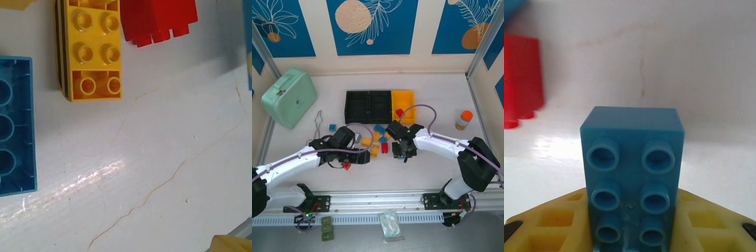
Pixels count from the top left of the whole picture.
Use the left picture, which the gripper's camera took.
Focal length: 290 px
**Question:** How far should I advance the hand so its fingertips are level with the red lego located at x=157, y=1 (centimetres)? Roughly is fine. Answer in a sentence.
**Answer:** For the fingertips to be even with the red lego located at x=157, y=1, the arm must advance 10 centimetres.

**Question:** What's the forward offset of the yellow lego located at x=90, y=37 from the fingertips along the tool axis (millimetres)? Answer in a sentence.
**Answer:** The axial distance from the jaws to the yellow lego located at x=90, y=37 is 89 millimetres.

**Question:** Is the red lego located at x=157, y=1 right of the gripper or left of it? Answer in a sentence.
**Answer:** The red lego located at x=157, y=1 lies to the gripper's right.

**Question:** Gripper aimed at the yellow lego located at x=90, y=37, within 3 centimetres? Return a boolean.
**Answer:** false

